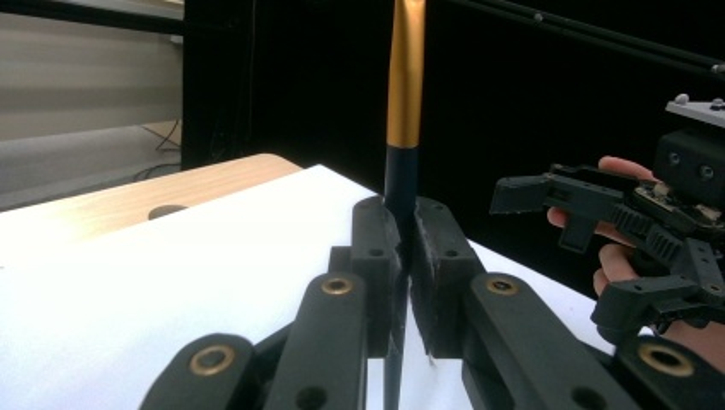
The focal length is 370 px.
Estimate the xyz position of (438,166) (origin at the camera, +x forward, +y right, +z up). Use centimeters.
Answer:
(116.5, 23.7, 12.1)

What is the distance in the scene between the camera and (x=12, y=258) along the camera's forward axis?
29.9cm

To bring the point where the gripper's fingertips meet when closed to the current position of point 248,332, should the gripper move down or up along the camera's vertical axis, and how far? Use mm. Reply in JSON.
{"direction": "down", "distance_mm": 89}

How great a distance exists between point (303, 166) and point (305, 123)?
0.540ft

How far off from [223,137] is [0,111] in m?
0.66

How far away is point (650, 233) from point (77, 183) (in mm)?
1907

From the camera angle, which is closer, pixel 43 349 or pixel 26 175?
pixel 43 349

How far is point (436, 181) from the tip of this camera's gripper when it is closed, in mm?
1094

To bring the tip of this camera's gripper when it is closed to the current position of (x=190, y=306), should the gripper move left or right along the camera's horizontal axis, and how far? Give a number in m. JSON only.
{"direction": "left", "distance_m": 0.143}

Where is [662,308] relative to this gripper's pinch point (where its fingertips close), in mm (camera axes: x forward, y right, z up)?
(42, 117, -36)

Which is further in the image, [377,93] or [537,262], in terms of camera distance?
[377,93]

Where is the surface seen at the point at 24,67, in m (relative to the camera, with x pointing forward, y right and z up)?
(1.147, -1.052, 0.429)

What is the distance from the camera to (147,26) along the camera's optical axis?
1004 mm

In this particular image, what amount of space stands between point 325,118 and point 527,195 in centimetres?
113.1

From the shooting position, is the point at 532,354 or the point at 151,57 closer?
the point at 532,354

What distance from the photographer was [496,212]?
0.25 meters

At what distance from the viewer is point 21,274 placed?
0.27 m

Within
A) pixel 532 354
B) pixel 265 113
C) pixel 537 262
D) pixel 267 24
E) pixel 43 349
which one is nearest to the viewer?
pixel 532 354

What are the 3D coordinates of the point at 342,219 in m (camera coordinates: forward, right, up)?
(0.470, -0.026, -0.018)

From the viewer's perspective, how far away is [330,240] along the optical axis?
1.389ft

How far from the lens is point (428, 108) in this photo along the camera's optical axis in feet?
3.71

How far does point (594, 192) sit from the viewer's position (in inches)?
9.19

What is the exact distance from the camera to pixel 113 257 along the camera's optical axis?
306 millimetres

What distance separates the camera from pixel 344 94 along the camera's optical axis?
49.19 inches

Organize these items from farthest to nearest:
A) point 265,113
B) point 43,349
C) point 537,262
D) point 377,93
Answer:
point 265,113, point 377,93, point 537,262, point 43,349

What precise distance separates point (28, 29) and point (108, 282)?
130.9 cm

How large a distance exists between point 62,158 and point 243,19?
966 millimetres
